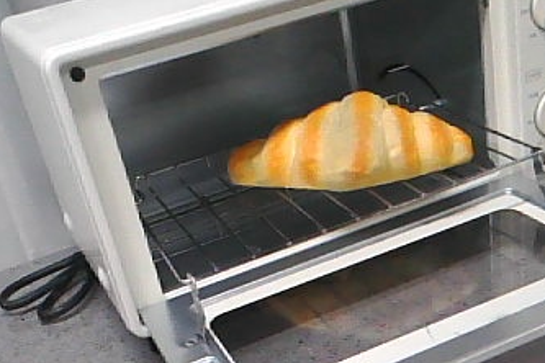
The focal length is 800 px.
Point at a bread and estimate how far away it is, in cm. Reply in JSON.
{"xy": [355, 143], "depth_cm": 48.4}
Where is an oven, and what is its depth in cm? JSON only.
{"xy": [305, 314], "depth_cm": 53.4}
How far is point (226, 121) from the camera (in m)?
0.677
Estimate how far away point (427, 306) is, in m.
0.515
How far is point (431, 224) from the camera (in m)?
0.534
